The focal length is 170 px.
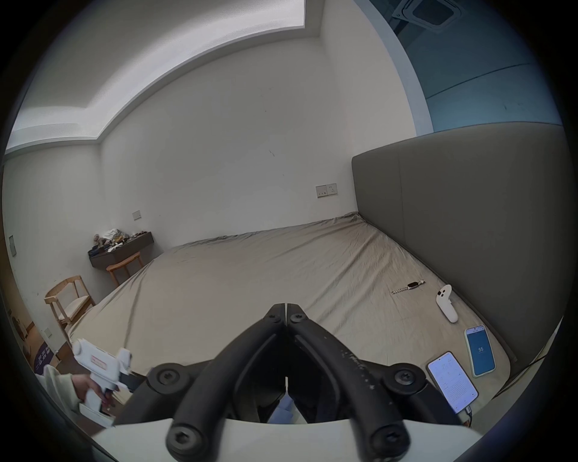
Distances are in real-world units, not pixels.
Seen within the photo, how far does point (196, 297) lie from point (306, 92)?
1665mm

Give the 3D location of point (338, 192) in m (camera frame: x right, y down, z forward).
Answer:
(0.420, -0.337, 1.391)

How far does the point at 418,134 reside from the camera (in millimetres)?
487

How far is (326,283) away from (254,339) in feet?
2.00

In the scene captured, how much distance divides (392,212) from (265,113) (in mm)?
1248

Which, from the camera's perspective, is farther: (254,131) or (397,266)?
(254,131)

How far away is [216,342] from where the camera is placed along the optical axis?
0.43 m

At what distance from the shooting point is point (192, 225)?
155.7 centimetres

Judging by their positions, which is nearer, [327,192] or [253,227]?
[327,192]

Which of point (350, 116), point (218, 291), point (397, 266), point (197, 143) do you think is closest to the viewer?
point (397, 266)

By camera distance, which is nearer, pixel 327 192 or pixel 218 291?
pixel 218 291

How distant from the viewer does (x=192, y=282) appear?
0.83 m

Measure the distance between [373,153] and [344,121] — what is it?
60.4 cm

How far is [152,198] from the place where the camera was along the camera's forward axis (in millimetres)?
1493

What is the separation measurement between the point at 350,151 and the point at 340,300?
122.5 cm

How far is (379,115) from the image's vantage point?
0.73m

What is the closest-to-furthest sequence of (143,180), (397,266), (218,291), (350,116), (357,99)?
(397,266)
(218,291)
(357,99)
(350,116)
(143,180)

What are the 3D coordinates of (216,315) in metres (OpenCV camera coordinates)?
(-0.276, 0.316, 0.560)

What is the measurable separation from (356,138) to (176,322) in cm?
161.7

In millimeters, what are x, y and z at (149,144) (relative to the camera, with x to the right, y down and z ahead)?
(-1552, -968, 1304)

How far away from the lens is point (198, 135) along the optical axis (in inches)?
50.65

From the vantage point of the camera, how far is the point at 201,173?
1.40 metres

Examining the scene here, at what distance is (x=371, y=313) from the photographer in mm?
435
